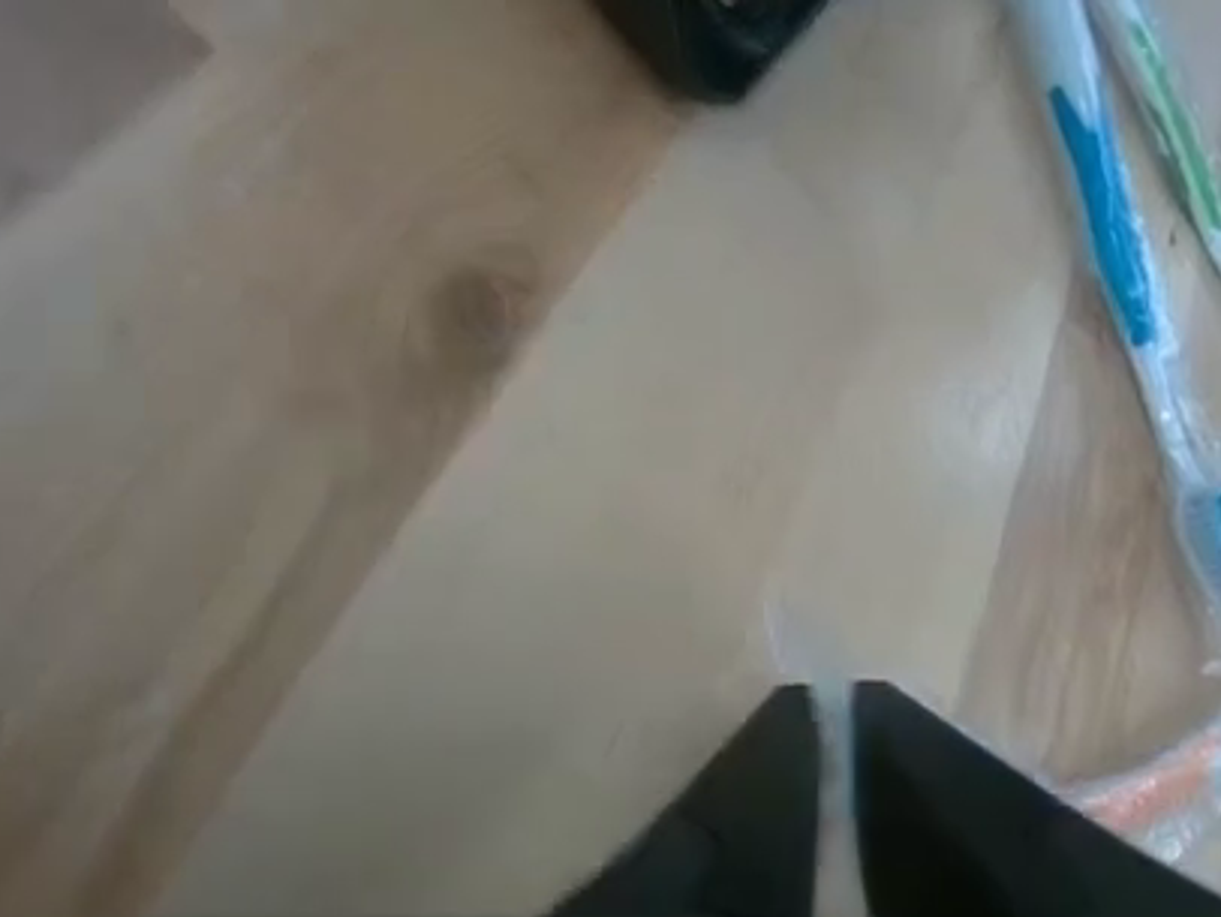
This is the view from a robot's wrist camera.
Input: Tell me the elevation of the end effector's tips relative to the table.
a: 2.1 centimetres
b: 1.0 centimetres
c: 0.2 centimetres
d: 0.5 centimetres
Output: a
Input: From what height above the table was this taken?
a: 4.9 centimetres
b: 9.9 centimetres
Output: b
